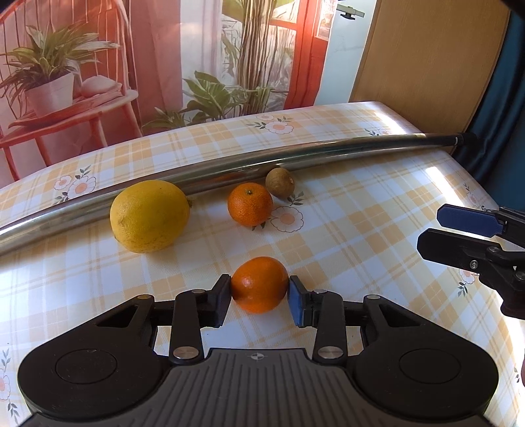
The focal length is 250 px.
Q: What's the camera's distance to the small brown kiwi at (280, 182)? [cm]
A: Close to 22.0 cm.
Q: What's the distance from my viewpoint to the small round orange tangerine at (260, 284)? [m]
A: About 0.131 m from the camera.
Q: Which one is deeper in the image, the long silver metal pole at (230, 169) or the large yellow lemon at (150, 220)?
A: The long silver metal pole is the farther one.
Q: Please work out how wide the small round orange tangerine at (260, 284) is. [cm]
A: 3.4 cm wide.
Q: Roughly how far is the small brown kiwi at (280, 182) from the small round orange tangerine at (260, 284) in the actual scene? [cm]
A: I get 11.5 cm.
